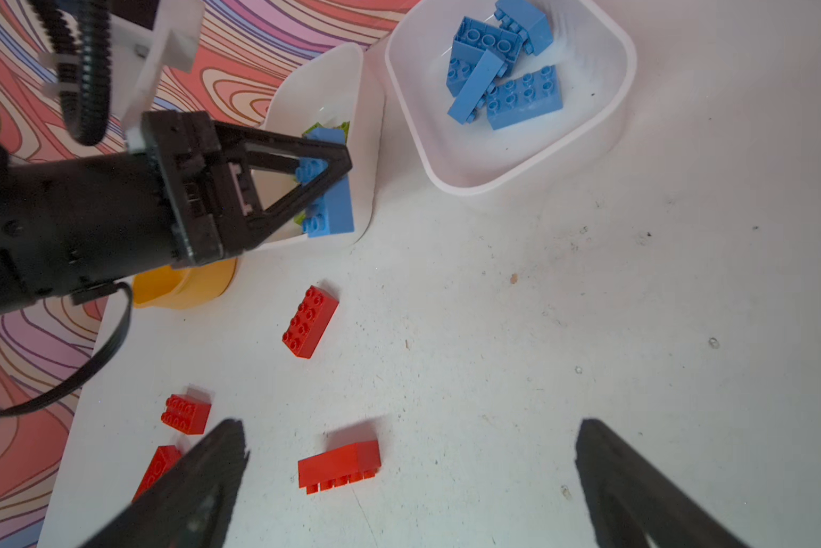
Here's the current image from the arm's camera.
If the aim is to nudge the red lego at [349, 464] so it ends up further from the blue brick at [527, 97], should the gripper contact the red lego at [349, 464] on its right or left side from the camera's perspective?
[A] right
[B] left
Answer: A
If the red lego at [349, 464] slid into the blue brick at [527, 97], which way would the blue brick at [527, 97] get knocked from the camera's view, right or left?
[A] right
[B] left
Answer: A
